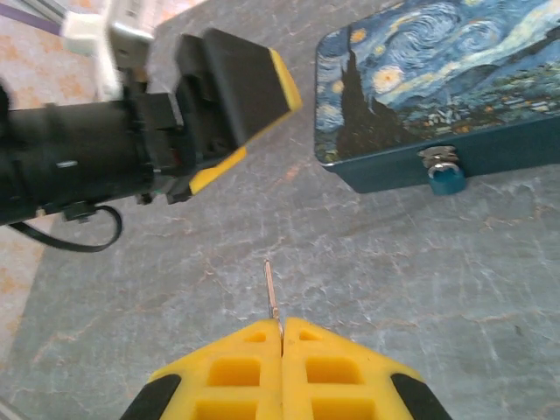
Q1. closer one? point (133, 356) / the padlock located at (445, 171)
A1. In this photo, of point (133, 356) and the padlock located at (445, 171), the one closer to the camera is the padlock located at (445, 171).

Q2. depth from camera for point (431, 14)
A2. The z-distance from the camera to point (431, 14) is 24.7 cm.

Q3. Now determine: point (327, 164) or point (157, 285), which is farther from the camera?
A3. Comparing point (157, 285) and point (327, 164), the more distant object is point (157, 285).

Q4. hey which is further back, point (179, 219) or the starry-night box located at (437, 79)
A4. In this photo, of point (179, 219) and the starry-night box located at (437, 79), the more distant one is point (179, 219).

